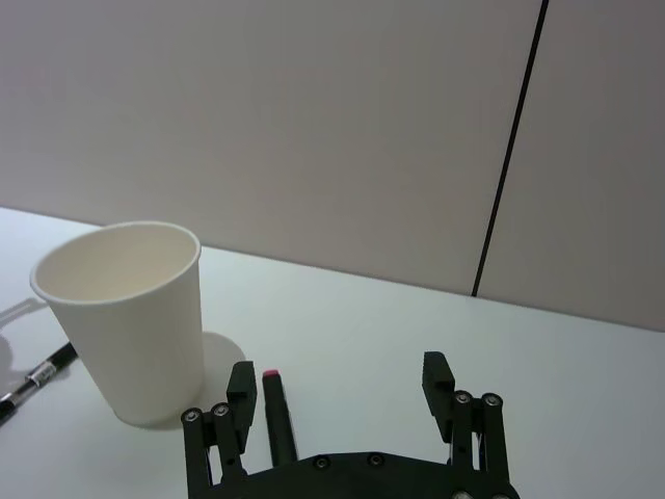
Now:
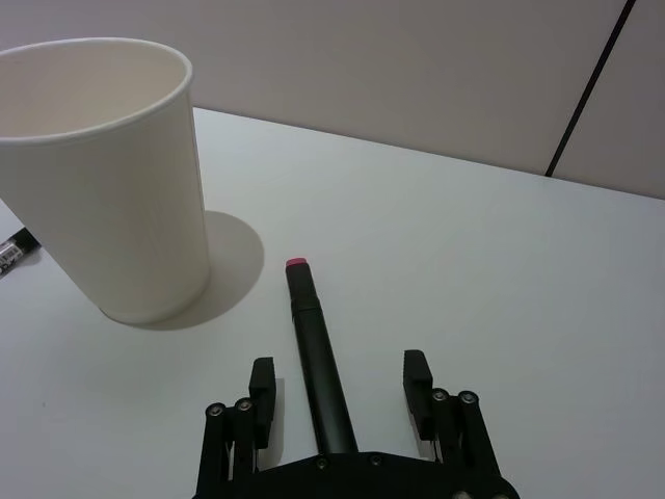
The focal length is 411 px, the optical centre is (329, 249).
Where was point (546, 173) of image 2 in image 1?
[471, 293]
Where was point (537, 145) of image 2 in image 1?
[460, 273]
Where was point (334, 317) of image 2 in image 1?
[298, 417]
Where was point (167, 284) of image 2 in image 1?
[171, 392]
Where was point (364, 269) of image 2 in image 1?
[324, 377]
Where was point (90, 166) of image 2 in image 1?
[131, 315]
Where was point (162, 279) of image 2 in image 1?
[167, 388]
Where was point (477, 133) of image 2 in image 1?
[414, 265]
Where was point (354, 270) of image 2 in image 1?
[317, 378]
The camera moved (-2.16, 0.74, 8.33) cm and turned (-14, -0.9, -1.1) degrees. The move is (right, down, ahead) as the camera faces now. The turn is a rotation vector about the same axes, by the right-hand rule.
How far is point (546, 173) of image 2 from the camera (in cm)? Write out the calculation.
Match in image 1: (471, 293)
Lens distortion: small
Without the rotation = (471, 293) rotated by (14, 0.9, 1.1) degrees = (479, 195)
Disparity in x = 479 - 546 = -67 px
Pixels from centre = 479 - 329 = 150 px
Depth = (focal length · move right - pixels from centre · move ahead) / disparity = (411 · (-2.16) - 150 · 8.33) / (-67) = (-887.76 - 1249.5) / (-67) = -2137.26 / (-67) = 31.9 cm
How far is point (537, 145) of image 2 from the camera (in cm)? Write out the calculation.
Match in image 1: (460, 273)
Lens distortion: small
Without the rotation = (460, 273) rotated by (14, 0.9, 1.1) degrees = (470, 174)
Disparity in x = 470 - 537 = -67 px
Pixels from centre = 470 - 329 = 141 px
Depth = (focal length · move right - pixels from centre · move ahead) / disparity = (411 · (-2.16) - 141 · 8.33) / (-67) = (-887.76 - 1174.53) / (-67) = -2062.29 / (-67) = 30.8 cm
